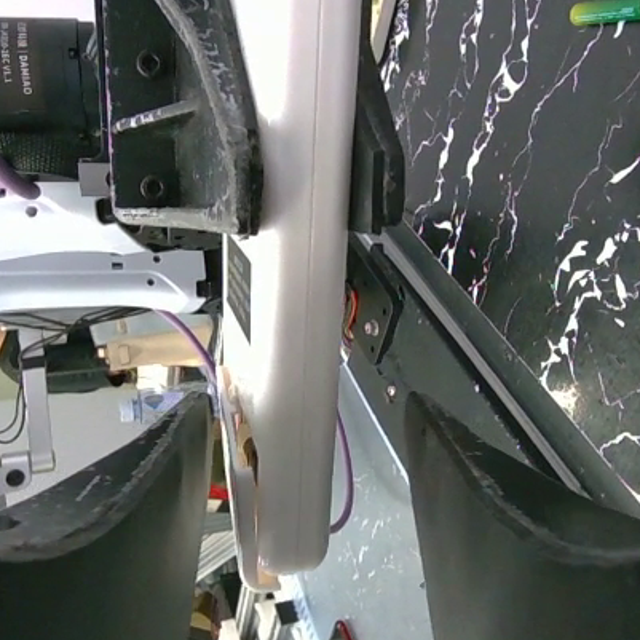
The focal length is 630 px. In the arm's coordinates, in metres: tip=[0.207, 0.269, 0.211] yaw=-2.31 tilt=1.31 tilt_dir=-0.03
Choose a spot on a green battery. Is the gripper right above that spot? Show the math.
Green battery: at (629, 8)
Spot straight below the gripper: right of the image
Error right in the image ≈ -0.072 m
Error up in the image ≈ 0.153 m
Image right, in the arm's axes = (cos(yaw), sin(yaw)) = (cos(-2.31), sin(-2.31)) = (-0.674, -0.739)
Image up, in the arm's axes = (-sin(yaw), cos(yaw)) = (0.739, -0.674)
Move = error right × image right + error up × image up = -0.072 × (-0.674, -0.739) + 0.153 × (0.739, -0.674) = (0.162, -0.050) m
Goal = tip + move = (0.207, 0.269) + (0.162, -0.050) = (0.369, 0.219) m
Distance to move = √(0.162² + (-0.050)²) = 0.170 m
Lined up (within 0.02 m)? 0.170 ≥ 0.02, so no
